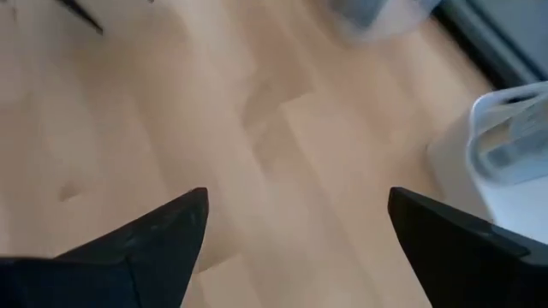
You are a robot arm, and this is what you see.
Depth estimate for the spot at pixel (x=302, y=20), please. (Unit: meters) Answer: 0.353
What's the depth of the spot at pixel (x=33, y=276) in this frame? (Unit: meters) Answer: 0.036
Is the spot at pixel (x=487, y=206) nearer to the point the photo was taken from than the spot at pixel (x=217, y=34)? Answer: yes
